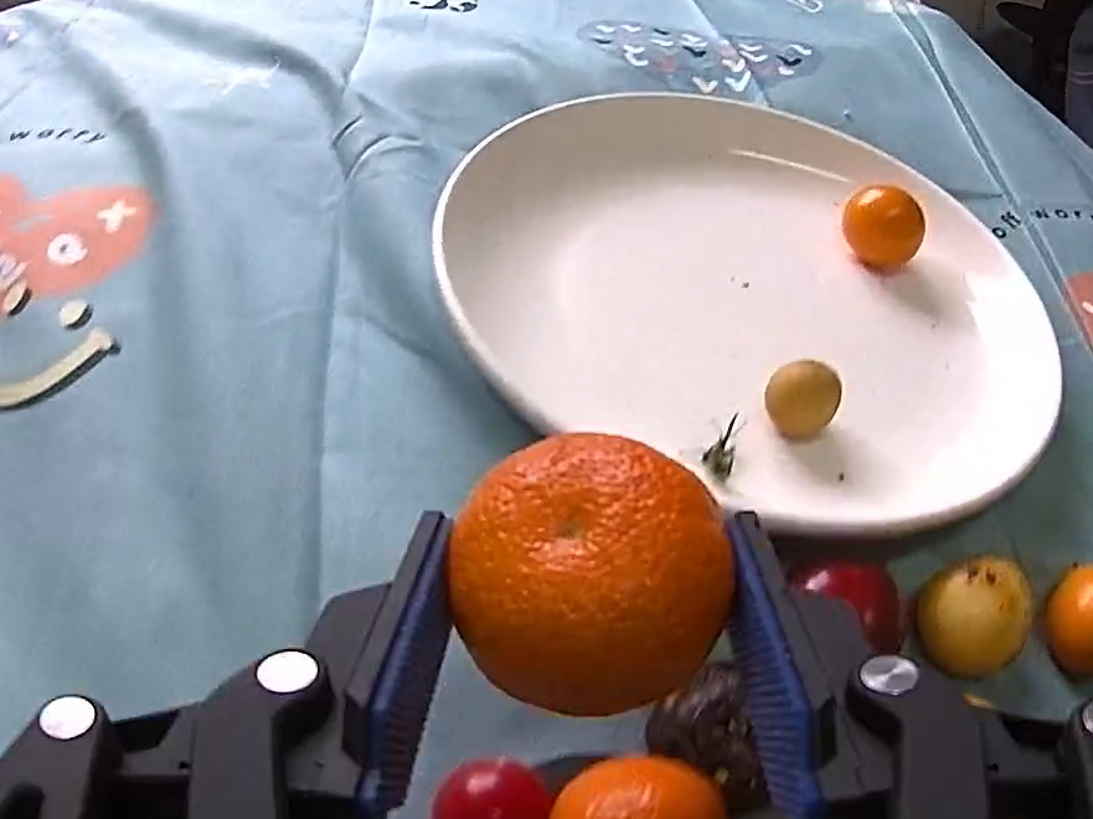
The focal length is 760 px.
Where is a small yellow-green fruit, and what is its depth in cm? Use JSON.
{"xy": [804, 398], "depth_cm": 25.0}
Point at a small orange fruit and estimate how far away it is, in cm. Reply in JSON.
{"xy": [885, 225], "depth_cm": 32.7}
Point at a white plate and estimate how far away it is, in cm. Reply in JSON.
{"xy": [587, 243], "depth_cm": 32.2}
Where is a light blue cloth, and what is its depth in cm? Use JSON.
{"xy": [153, 417], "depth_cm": 22.5}
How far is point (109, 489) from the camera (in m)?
0.20
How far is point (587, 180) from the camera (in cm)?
34.4
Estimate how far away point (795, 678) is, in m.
0.08
